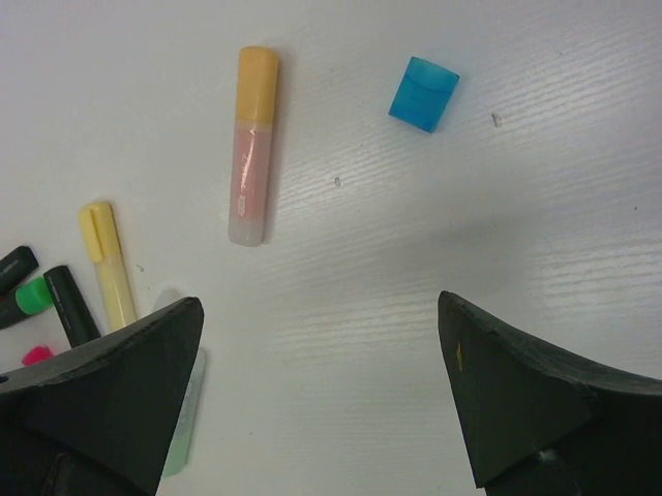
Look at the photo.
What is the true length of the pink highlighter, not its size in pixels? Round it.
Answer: 12 cm
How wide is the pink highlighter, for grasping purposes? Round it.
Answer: 2 cm
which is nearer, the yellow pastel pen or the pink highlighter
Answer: the pink highlighter
